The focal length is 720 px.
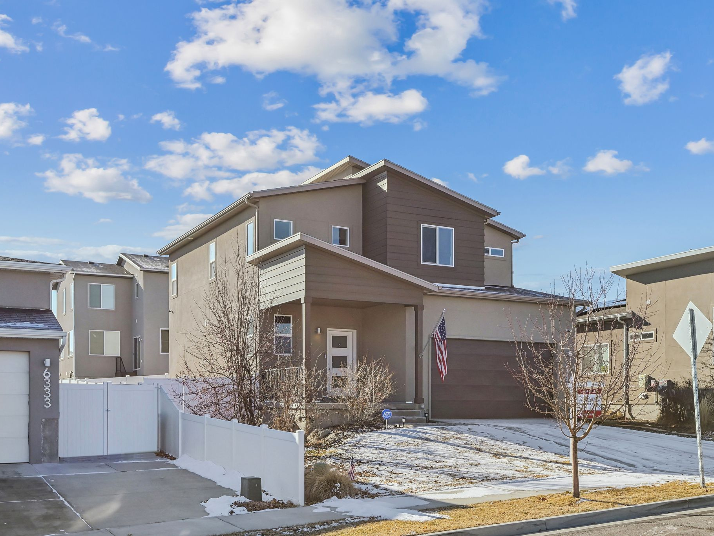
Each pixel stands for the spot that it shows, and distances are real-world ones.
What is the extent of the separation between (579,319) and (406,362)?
839cm

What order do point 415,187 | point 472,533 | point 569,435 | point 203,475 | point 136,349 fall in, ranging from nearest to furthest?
point 472,533 < point 203,475 < point 569,435 < point 415,187 < point 136,349

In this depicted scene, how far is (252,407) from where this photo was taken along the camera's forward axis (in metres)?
16.6

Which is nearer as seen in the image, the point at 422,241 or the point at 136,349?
the point at 422,241

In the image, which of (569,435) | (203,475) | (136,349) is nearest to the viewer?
(203,475)

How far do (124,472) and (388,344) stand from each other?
8.91m

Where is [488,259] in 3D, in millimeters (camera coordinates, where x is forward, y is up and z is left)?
(28676, 352, -5239)

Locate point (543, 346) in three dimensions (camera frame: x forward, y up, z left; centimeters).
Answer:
(2433, -266, -630)

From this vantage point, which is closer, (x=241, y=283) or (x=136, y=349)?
(x=241, y=283)

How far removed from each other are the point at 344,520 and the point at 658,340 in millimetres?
17745

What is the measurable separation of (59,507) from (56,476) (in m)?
3.17

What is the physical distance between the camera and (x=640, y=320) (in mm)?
24248

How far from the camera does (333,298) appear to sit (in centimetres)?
1980

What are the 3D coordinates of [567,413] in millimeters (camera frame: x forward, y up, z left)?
(11717, -2375, -3420)

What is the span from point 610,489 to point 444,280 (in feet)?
40.3

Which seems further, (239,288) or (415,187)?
(415,187)

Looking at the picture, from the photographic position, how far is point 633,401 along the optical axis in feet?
82.0

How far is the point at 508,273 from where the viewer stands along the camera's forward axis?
29.1 metres

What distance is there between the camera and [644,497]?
38.2 ft

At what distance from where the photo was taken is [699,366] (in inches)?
921

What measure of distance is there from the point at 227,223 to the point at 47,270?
26.4 feet

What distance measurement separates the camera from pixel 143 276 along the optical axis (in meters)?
36.8

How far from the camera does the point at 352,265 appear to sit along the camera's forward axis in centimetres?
1999
